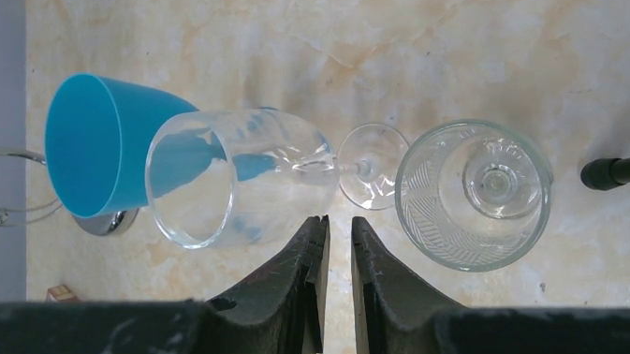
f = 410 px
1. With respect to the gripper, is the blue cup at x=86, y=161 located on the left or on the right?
Should be left.
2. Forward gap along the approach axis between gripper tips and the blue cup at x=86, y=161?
Still 9.5 cm.
